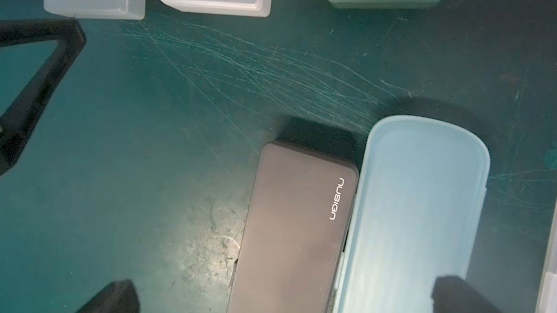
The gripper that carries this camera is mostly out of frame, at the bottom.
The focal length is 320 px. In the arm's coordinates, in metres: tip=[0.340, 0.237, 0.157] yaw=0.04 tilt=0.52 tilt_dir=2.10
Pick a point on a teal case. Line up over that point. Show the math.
Teal case: pixel (419, 197)
Where the gripper would land: (327, 203)
Gap right in the image ≈ 0.057 m
Gap up in the image ≈ 0.006 m
Image right, in the arm's axes = (cos(yaw), sin(yaw)) = (cos(0.04), sin(0.04)) = (0.999, 0.040)
Image up, in the arm's axes = (-sin(yaw), cos(yaw)) = (-0.040, 0.999)
Move = gap right * image right + gap up * image up = 0.057 * (0.999, 0.040) + 0.006 * (-0.040, 0.999) = (0.057, 0.008) m
New position = tip + move = (0.340, 0.237) + (0.057, 0.008) = (0.397, 0.245) m
Length of the move = sqrt(0.057^2 + 0.008^2) = 0.058 m
Lined up before the move (within 0.02 m)? 0.058 >= 0.02, so no
